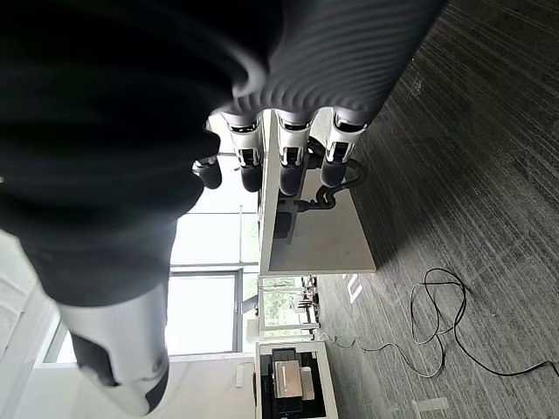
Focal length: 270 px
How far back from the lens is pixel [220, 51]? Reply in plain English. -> The scene depth at pixel [220, 51] is 67mm.
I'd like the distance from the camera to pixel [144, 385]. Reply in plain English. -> The camera is separated from pixel [144, 385] by 115mm.
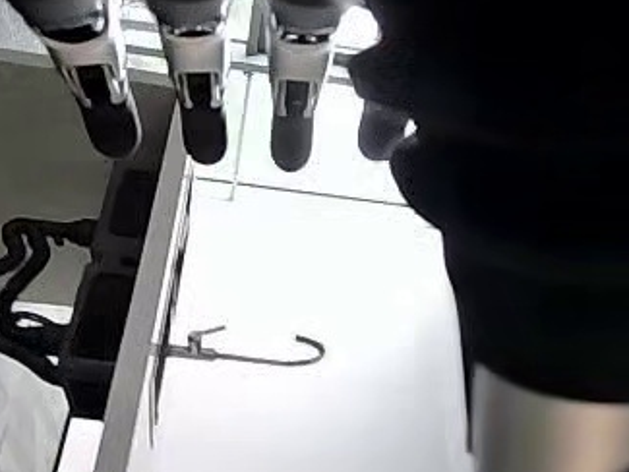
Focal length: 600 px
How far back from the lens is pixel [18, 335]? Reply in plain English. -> The scene depth at pixel [18, 335] is 1208mm.
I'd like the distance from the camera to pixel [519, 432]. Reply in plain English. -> The camera is separated from pixel [519, 432] by 109mm.
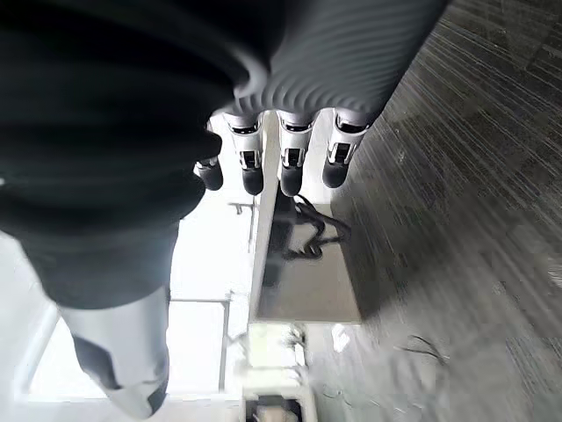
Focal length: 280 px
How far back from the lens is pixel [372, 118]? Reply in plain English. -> The scene depth at pixel [372, 118] is 137mm.
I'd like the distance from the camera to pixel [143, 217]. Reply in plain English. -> The camera is separated from pixel [143, 217] by 62mm.
